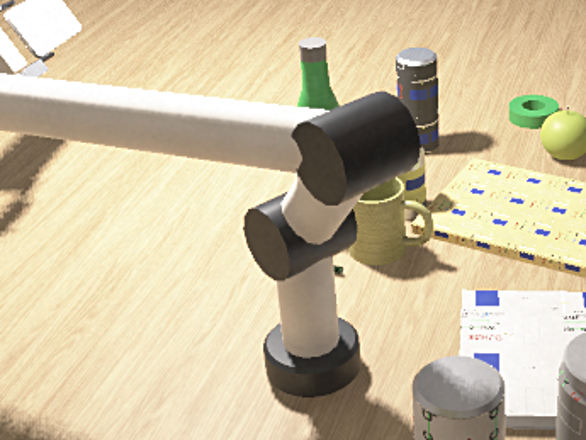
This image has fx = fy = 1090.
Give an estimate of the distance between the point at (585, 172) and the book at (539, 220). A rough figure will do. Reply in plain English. It's about 15cm.
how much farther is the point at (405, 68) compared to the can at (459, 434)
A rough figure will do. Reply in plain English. The gap is 51cm.
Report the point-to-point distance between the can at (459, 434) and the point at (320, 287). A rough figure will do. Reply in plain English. Roughly 21cm.
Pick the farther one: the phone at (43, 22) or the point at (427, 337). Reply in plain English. That's the phone at (43, 22).
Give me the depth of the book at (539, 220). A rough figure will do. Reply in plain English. The depth is 124cm.
